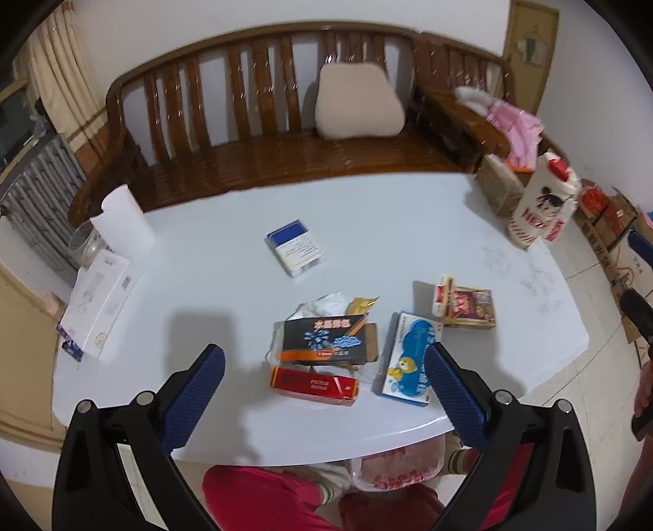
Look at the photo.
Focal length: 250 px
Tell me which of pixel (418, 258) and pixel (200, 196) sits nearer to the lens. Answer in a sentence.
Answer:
Weighing pixel (418, 258) against pixel (200, 196) for camera distance, the nearer is pixel (418, 258).
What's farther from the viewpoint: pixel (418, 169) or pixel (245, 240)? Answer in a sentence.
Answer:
In terms of distance to the camera, between pixel (418, 169) and pixel (245, 240) the larger belongs to pixel (418, 169).
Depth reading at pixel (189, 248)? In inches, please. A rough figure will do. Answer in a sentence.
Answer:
Pixel (189, 248) has a depth from the camera of 16 inches.
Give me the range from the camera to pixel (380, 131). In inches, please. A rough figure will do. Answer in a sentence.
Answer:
Measured from the camera, pixel (380, 131) is 39 inches away.
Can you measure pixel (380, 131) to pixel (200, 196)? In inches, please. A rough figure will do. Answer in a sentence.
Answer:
Pixel (380, 131) and pixel (200, 196) sit about 33 inches from each other.
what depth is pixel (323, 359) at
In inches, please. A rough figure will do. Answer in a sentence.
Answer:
The camera is separated from pixel (323, 359) by 10 inches.
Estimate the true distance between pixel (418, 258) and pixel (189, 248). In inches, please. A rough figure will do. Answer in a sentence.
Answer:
The vector from pixel (418, 258) to pixel (189, 248) has a length of 16 inches.
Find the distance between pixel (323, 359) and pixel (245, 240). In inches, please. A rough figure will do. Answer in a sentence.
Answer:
The actual distance between pixel (323, 359) and pixel (245, 240) is close to 10 inches.
